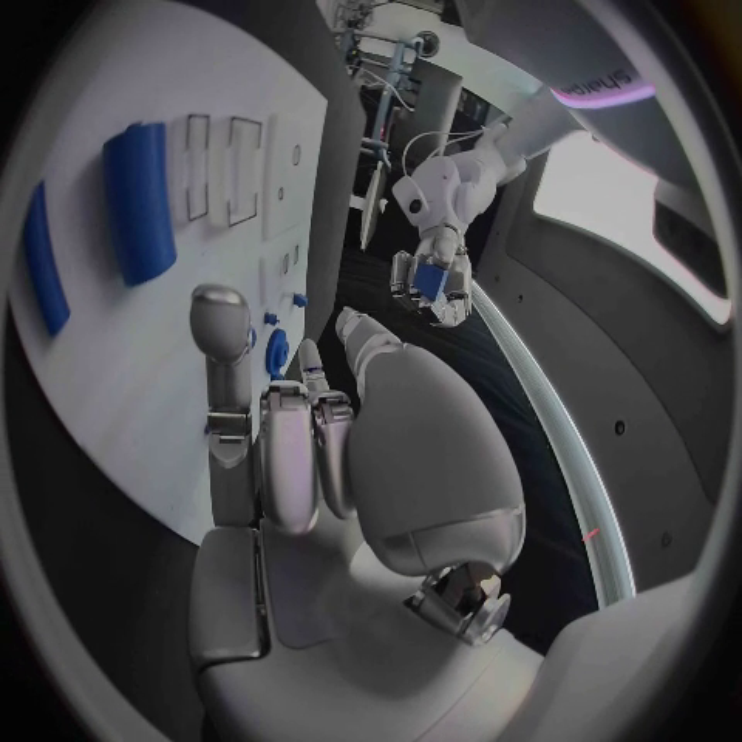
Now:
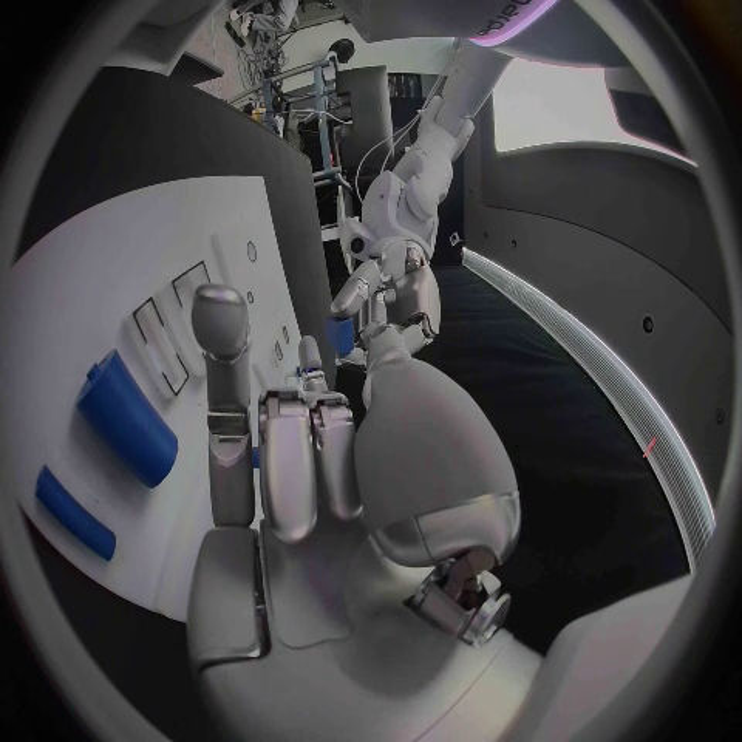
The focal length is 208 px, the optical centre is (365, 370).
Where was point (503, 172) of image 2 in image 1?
[531, 230]
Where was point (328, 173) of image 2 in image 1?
[374, 144]
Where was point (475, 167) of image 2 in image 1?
[509, 212]
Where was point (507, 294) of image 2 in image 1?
[499, 341]
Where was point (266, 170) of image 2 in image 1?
[331, 98]
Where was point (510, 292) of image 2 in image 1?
[502, 341]
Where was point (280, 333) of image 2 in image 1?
[293, 248]
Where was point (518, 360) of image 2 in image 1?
[492, 403]
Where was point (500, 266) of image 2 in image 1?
[500, 313]
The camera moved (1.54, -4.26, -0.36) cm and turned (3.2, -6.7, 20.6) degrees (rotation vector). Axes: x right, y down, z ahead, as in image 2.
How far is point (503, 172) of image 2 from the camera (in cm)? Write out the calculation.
Same point in image 1: (531, 230)
Lens distortion: too large to triangulate
Estimated depth ~ 138.2 cm
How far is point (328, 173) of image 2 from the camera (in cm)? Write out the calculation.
Same point in image 1: (374, 144)
Lens distortion: too large to triangulate
Estimated depth ~ 103.7 cm
